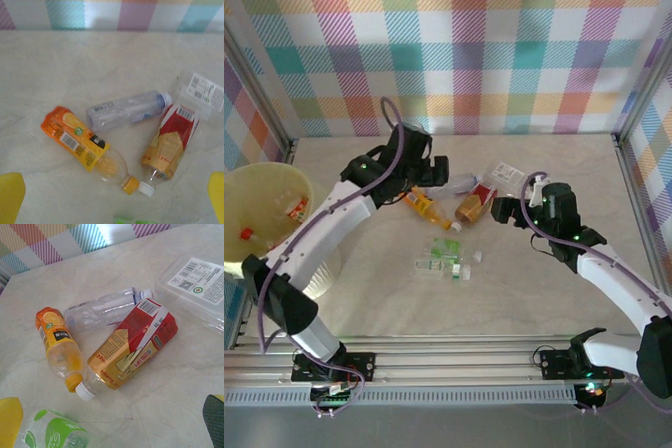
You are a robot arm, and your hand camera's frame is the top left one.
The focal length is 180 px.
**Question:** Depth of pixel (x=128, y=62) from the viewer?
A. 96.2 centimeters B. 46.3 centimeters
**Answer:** B

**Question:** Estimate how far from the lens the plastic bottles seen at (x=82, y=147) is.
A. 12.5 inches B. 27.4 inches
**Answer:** A

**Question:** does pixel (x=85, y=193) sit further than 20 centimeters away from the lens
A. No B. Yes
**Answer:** B

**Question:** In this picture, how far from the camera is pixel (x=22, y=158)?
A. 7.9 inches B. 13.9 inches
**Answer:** B

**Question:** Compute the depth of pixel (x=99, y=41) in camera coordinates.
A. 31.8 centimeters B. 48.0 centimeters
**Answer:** B

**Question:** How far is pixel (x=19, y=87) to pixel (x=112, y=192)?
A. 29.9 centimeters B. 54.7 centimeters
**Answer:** A

